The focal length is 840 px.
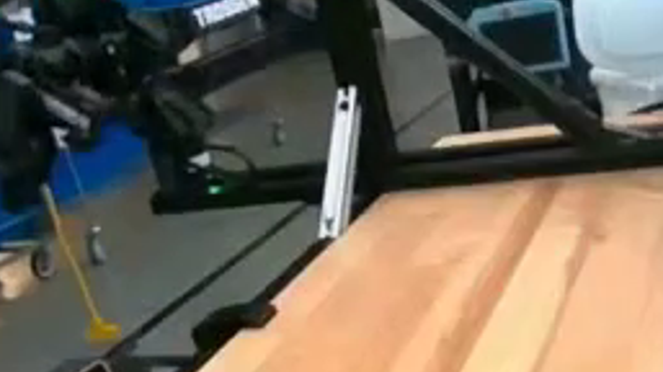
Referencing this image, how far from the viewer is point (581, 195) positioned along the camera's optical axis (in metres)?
0.68

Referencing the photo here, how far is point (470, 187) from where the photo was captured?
77.0cm

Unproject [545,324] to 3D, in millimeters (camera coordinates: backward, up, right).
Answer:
(-480, -82, 127)

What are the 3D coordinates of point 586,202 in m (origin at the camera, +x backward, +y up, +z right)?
(-0.656, -0.013, 0.206)

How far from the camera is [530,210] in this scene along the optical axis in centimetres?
67.0

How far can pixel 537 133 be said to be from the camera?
78.1cm

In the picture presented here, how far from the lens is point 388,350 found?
506 millimetres

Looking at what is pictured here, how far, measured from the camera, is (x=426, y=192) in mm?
796

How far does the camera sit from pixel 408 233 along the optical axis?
2.285 ft

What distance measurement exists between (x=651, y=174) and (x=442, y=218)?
18.1 cm

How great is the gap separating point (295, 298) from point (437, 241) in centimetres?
12.3

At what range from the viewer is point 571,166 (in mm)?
740

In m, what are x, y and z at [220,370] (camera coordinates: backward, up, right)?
(-0.540, -0.119, -0.070)

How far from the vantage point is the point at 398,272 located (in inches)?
24.48
